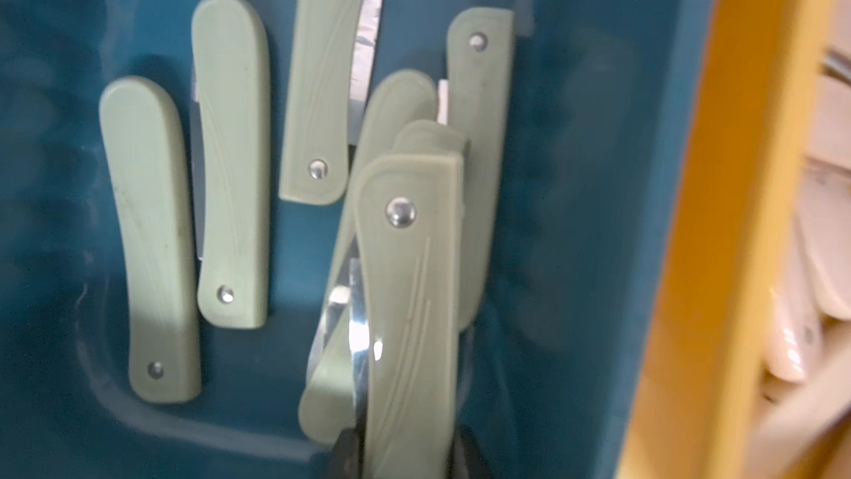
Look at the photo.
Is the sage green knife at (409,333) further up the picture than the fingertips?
Yes.
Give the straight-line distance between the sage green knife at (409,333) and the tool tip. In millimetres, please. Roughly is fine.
Distance from the claw tips to the sage green knife at (409,333) is estimated at 34 mm.
